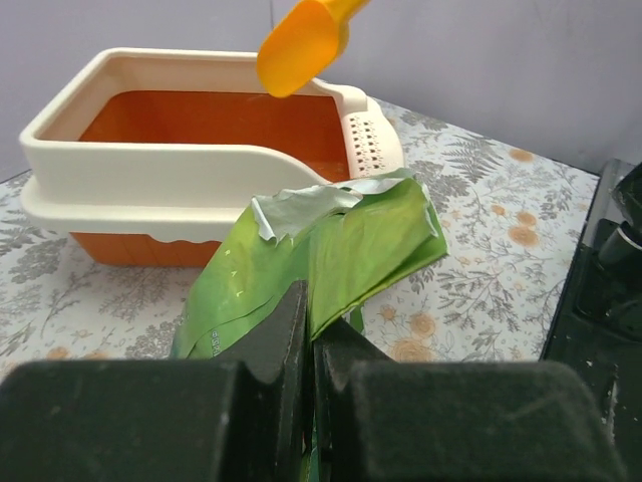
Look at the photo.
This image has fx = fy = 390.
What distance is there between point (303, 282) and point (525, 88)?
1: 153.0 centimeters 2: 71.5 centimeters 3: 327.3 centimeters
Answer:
2
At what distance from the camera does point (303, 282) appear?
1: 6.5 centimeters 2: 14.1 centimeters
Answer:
2
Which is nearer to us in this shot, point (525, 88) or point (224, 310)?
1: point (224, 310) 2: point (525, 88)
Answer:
1
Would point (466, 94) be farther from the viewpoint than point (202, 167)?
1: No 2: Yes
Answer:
2
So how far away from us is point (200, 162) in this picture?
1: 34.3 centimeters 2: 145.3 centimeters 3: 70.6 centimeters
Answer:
1
